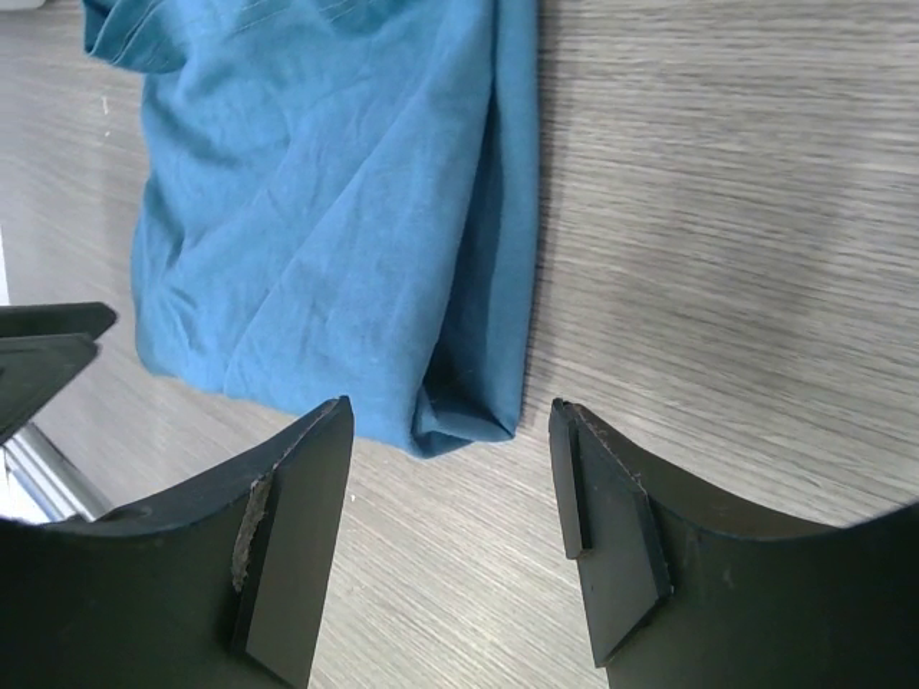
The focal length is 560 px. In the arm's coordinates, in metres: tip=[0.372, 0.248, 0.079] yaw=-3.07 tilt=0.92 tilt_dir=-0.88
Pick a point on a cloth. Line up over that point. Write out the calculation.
Cloth: at (336, 233)
Where the gripper would land: (560, 371)
Error right in the image ≈ -0.065 m
Error up in the image ≈ 0.048 m
Image right, in the arm's axes = (cos(yaw), sin(yaw)) = (cos(-3.07), sin(-3.07)) = (-0.997, -0.072)
Image up, in the arm's axes = (-sin(yaw), cos(yaw)) = (0.072, -0.997)
Move = error right × image right + error up × image up = -0.065 × (-0.997, -0.072) + 0.048 × (0.072, -0.997) = (0.068, -0.043) m
New position = tip + move = (0.372, 0.248) + (0.068, -0.043) = (0.440, 0.205) m
Length of the move = √(0.068² + (-0.043)²) = 0.080 m
Lined up to begin with (within 0.02 m)? 0.080 ≥ 0.02, so no
